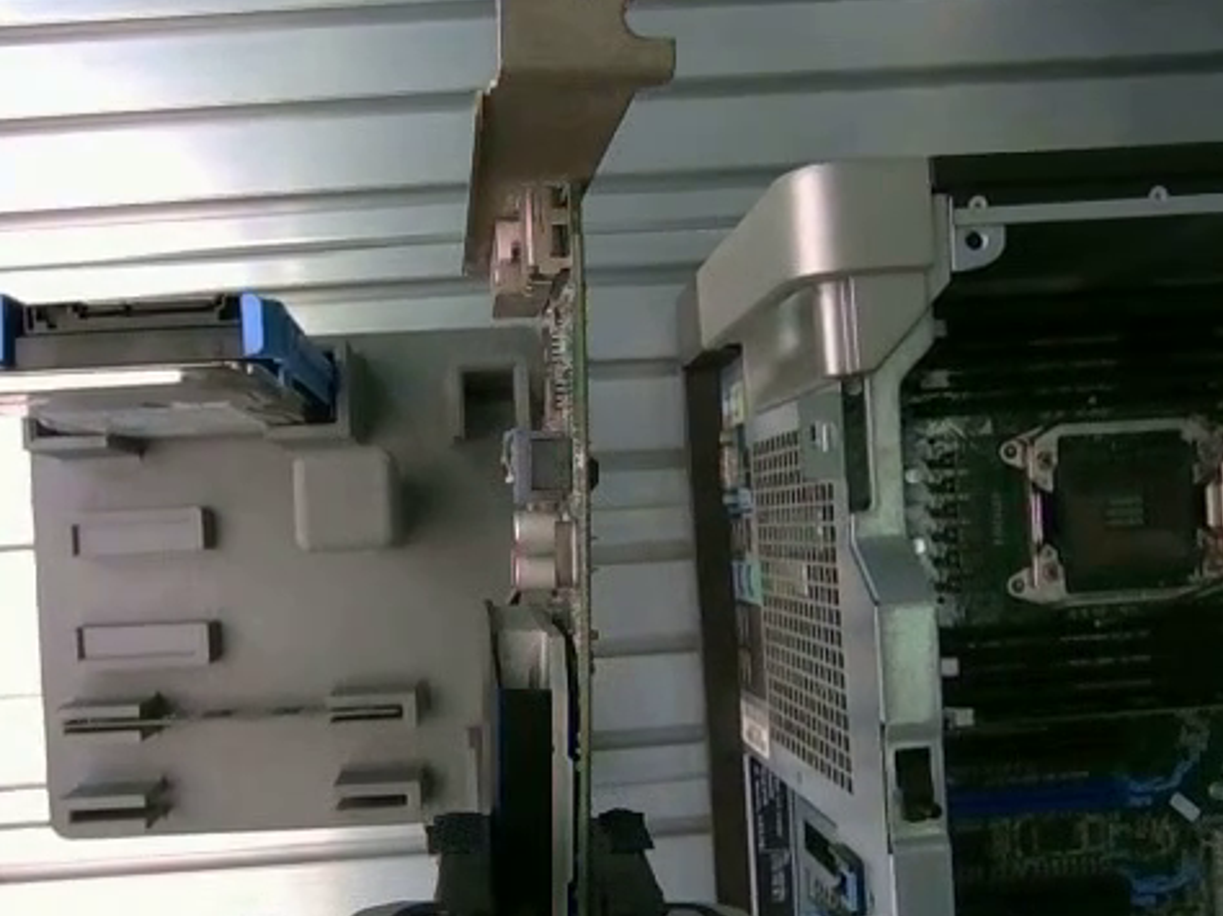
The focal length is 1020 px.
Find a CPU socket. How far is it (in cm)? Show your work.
Pixel: (1121, 491)
Endpoints: (1029, 516), (1222, 505)
Size in pixels = sqrt((1222 - 1029)^2 + (516 - 505)^2) = 193 px
Real size ≈ 8.0 cm
Distance = focal length * real size / size in pixels = 1020 * 8.0 / 193 = 42.3 cm
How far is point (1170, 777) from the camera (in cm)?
41.9
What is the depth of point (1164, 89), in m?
0.440
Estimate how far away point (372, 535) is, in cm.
28.9
